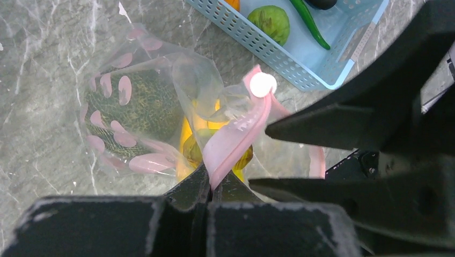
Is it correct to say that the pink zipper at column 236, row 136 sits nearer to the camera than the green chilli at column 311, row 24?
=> yes
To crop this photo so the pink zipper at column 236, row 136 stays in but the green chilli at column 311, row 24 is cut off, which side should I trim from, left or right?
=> right
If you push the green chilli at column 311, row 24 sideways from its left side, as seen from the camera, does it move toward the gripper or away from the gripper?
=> away from the gripper
